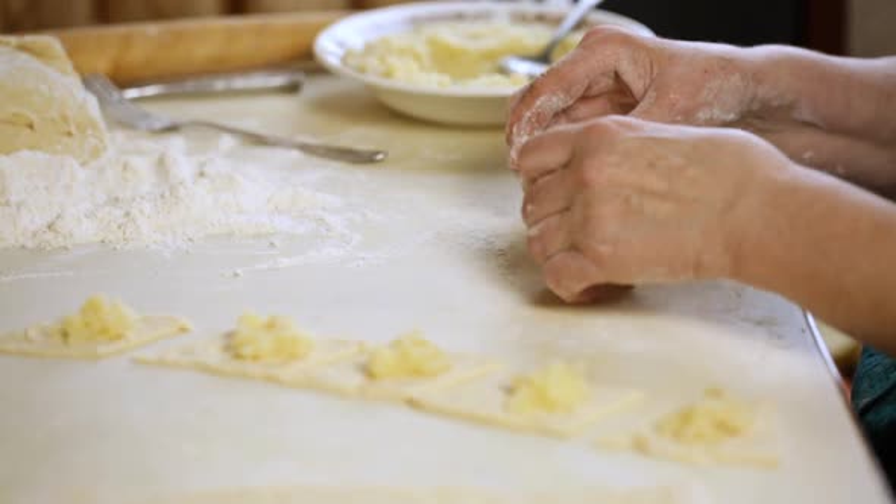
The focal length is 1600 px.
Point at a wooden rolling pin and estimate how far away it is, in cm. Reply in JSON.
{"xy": [192, 44], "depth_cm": 103.5}
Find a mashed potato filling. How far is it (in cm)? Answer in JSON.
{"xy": [454, 52], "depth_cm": 100.9}
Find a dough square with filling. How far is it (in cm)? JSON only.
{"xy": [495, 413], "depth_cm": 65.3}
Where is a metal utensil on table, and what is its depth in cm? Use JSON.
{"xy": [166, 123], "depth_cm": 93.5}
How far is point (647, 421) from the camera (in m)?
0.651
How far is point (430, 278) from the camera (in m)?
0.754
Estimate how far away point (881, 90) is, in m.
0.775
